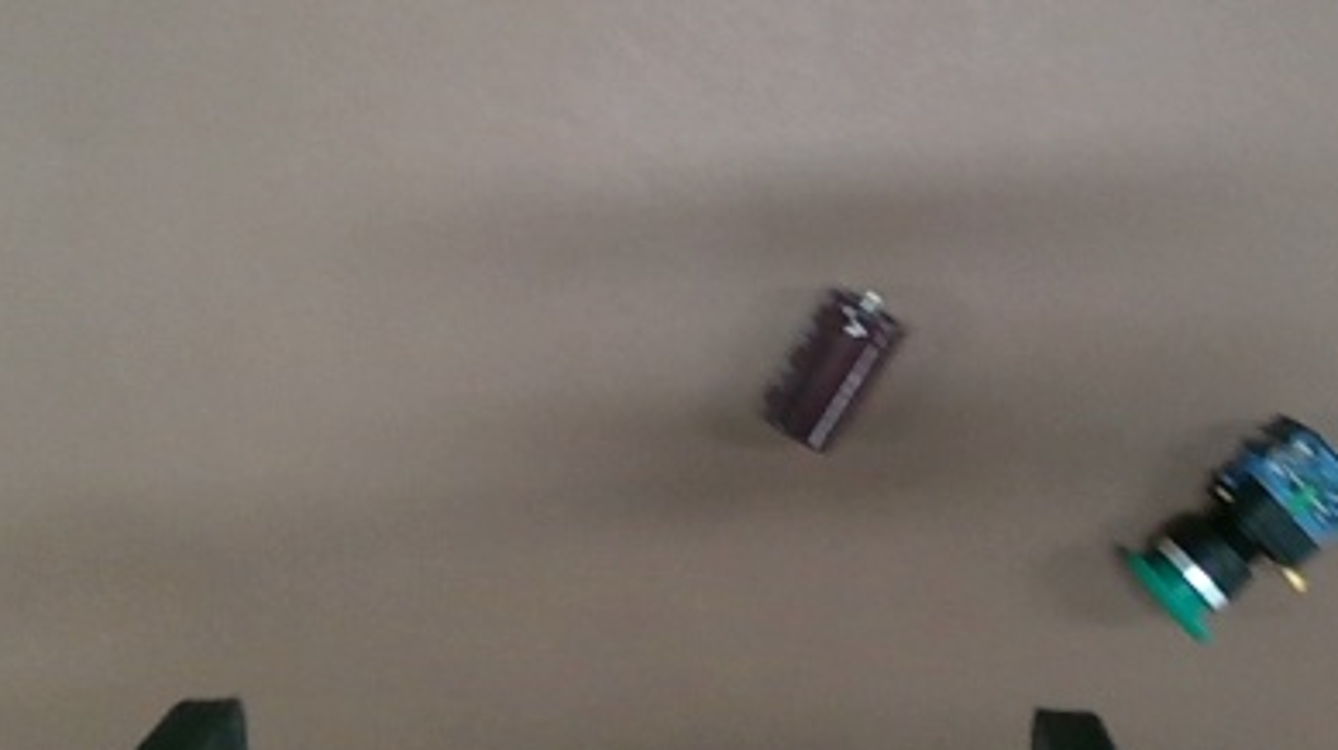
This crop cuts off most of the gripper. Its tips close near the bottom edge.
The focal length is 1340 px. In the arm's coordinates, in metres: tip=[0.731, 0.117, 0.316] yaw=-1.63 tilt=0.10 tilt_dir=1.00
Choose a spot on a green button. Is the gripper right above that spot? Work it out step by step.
Green button: at (1239, 524)
Spot straight below the gripper: (774, 358)
Error right in the image ~ 0.160 m
Error up in the image ~ -0.055 m
Image right, in the arm's axes = (cos(yaw), sin(yaw)) = (cos(-1.63), sin(-1.63)) = (-0.059, -0.998)
Image up, in the arm's axes = (-sin(yaw), cos(yaw)) = (0.998, -0.059)
Move = error right * image right + error up * image up = 0.160 * (-0.059, -0.998) + (-0.055) * (0.998, -0.059) = (-0.064, -0.156) m
New position = tip + move = (0.731, 0.117) + (-0.064, -0.156) = (0.667, -0.039) m
Distance to move = sqrt((-0.064)**2 + (-0.156)**2) = 0.169 m
Lined up (within 0.02 m)? 0.169 >= 0.02, so no
